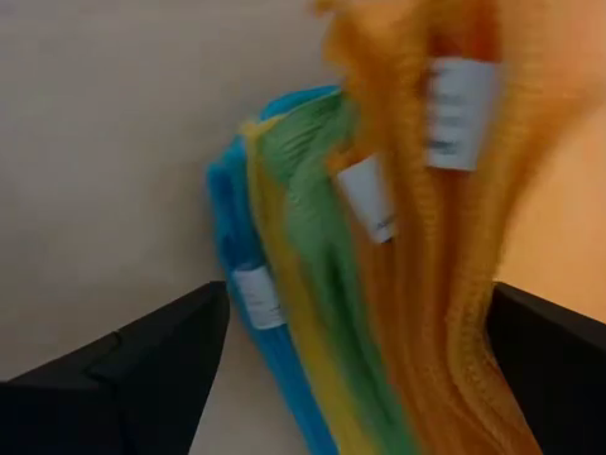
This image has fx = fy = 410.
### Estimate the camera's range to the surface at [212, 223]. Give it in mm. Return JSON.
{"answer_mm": 147}

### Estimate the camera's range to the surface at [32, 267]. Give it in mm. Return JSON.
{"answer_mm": 113}

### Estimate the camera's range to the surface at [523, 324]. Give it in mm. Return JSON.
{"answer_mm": 86}

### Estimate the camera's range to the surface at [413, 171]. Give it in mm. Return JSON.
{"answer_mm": 88}

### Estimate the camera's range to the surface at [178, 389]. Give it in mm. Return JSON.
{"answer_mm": 80}

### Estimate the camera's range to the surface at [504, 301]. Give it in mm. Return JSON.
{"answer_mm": 93}

